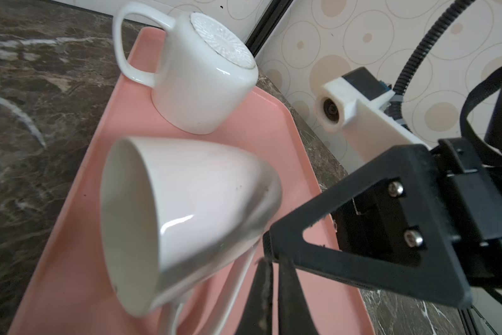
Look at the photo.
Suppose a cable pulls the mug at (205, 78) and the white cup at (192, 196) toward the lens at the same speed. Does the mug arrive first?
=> No.
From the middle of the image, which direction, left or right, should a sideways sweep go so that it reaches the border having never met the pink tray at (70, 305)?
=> Right.
